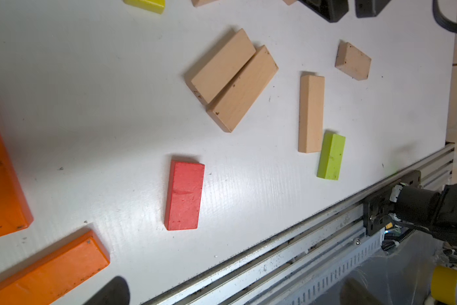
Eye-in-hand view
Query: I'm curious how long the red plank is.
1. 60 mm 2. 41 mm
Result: 1. 60 mm
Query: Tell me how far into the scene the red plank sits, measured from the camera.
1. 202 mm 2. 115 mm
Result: 1. 202 mm
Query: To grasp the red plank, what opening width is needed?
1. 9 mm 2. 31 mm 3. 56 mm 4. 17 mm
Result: 2. 31 mm
